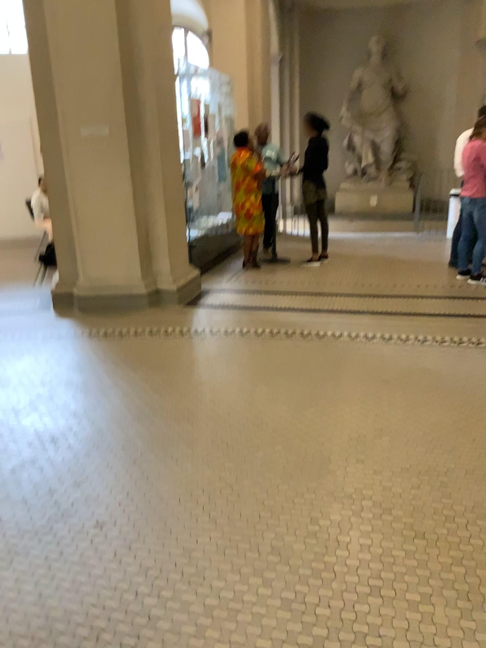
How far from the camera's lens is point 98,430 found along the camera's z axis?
9.37 feet

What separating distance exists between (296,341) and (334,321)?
0.48 meters

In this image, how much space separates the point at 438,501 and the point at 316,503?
494mm

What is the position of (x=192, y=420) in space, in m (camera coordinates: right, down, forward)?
(-0.28, 0.53, 2.93)

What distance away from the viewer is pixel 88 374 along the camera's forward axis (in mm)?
3607

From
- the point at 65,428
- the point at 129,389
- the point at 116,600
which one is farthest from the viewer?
the point at 129,389

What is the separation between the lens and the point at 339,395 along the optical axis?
125 inches

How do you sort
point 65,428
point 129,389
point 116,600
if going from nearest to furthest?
1. point 116,600
2. point 65,428
3. point 129,389

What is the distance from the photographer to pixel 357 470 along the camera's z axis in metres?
2.43

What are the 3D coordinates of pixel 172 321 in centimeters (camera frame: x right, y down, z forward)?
(-62, -1, 463)

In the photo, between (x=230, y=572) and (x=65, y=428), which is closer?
(x=230, y=572)

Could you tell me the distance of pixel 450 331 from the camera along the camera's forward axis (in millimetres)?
4051

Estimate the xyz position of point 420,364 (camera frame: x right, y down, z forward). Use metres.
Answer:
(1.17, 0.28, 3.59)

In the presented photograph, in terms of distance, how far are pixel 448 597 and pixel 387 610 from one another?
0.21 m

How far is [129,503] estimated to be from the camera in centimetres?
225

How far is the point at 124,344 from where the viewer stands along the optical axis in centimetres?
416

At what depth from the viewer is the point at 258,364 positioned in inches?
144

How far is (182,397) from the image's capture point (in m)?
3.21

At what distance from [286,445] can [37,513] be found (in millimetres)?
1153

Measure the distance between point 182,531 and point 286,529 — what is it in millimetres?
399

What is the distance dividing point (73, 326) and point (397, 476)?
318 centimetres
